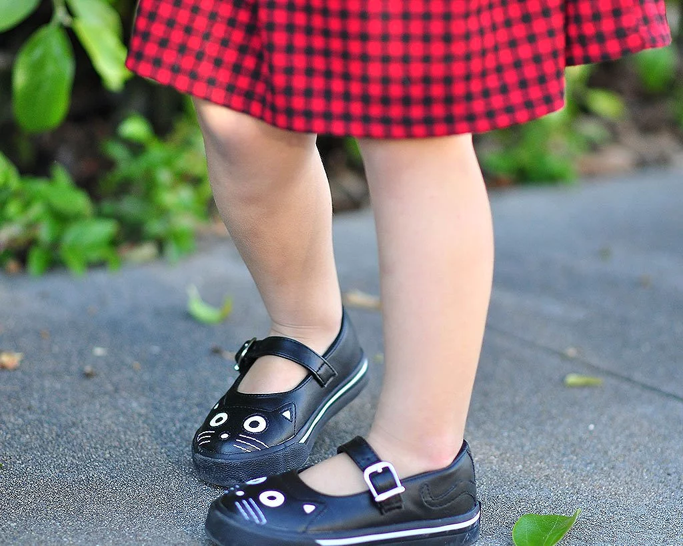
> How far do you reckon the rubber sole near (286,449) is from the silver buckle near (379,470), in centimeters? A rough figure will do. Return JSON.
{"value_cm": 9}
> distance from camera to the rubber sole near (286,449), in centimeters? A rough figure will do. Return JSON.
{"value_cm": 75}
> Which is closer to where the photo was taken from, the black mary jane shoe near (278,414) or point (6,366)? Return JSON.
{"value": "black mary jane shoe near (278,414)"}
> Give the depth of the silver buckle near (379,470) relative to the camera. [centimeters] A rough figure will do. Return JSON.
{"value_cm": 68}
